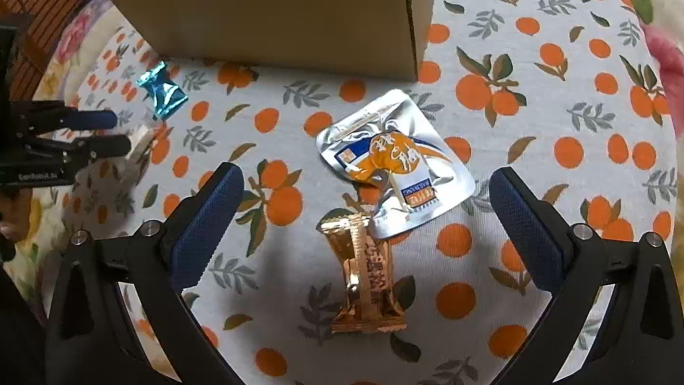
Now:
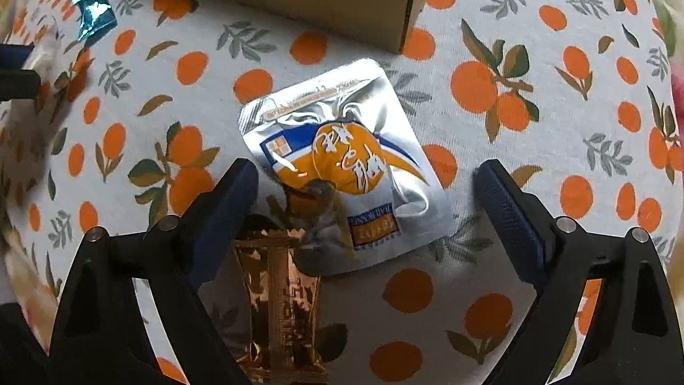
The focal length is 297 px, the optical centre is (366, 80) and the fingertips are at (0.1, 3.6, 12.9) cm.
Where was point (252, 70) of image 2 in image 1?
[315, 113]
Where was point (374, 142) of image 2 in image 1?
[410, 141]
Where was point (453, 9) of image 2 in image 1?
[448, 41]
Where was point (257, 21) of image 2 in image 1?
[310, 79]
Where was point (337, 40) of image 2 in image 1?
[370, 81]
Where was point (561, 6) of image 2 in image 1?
[533, 15]
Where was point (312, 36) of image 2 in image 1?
[352, 82]
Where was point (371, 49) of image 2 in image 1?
[396, 82]
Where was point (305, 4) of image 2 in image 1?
[344, 60]
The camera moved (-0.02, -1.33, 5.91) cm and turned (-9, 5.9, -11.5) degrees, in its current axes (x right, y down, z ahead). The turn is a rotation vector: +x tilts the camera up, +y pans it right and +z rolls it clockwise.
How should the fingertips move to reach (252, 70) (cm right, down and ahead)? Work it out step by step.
Same point in image 1: (315, 113)
Lens distortion: too large to triangulate
Depth: about 14.1 cm
Right of the camera: about -5.7 cm
Down from the camera: about -0.5 cm
Offset = (right, down, depth) - fingertips = (-5.7, -0.5, 14.1) - (0.1, 3.6, 12.9) = (-5.8, -4.1, 1.2) cm
Between the fingers? no
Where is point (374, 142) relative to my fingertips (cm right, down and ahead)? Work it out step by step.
Same point in image 1: (410, 141)
Lens distortion: small
Corrected for the turn = (410, 141) rotated by (9, -5.9, 11.5) degrees = (371, 98)
Disparity in y = 98 - 142 = -44 px
Pixels from centre = 98 - 80 = 18 px
Depth = (focal length * move down - pixels from centre * move ahead) / disparity = (297 * (-1.33) - 18 * 5.91) / (-44) = (-395.01 - 106.38) / (-44) = -501.39 / (-44) = 11.4 cm
Right of the camera = (x - centre x) * depth / focal length = (374 - 366) * 11.4 / 297 = 0.3 cm
Down from the camera = (y - centre y) * depth / focal length = (142 - 80) * 11.4 / 297 = 2.4 cm
Offset = (right, down, depth) - fingertips = (0.3, 2.4, 11.4) - (0.1, 3.6, 12.9) = (0.2, -1.2, -1.5) cm
Between the fingers? maybe
